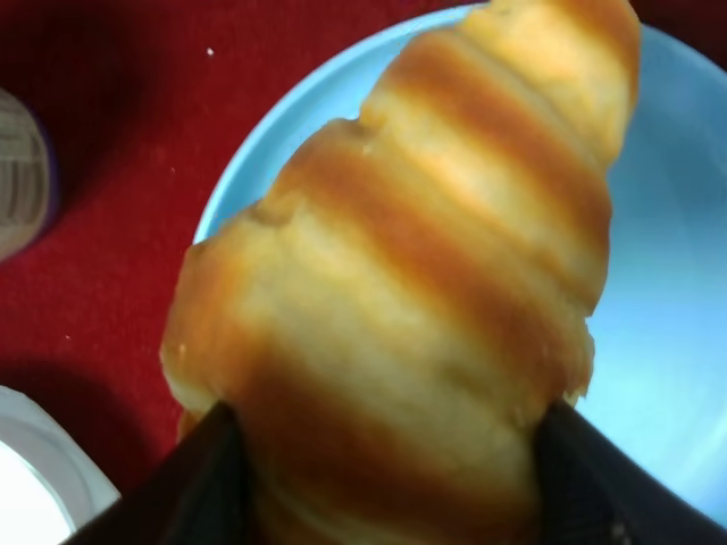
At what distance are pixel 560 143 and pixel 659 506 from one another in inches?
2.27

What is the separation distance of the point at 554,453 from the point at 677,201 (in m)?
0.173

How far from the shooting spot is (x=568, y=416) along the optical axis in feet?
0.335

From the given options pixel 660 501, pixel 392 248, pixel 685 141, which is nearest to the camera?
pixel 660 501

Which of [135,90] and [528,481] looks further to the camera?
[135,90]

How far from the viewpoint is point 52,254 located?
25.0 centimetres

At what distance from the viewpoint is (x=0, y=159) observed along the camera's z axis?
204mm

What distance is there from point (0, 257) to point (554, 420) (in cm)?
19.1

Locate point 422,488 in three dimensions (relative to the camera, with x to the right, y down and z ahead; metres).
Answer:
(0.007, 0.029, 0.096)

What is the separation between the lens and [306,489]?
0.097 metres

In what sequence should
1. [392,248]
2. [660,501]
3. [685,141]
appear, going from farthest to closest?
[685,141]
[392,248]
[660,501]

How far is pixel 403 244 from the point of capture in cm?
10.1

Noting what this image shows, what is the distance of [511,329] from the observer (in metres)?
0.102

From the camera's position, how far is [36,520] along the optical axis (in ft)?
0.729

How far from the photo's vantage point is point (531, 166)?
0.351 ft

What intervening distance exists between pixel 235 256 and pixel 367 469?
38 millimetres

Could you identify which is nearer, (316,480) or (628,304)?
(316,480)

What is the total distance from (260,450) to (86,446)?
18.7cm

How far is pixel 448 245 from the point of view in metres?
0.102

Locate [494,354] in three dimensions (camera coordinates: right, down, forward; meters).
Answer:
(0.018, 0.011, 0.101)

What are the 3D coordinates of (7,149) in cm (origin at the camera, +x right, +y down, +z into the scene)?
(-10.9, -3.8, 20.9)

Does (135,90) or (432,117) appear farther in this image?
(135,90)

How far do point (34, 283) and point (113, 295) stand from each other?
0.092ft
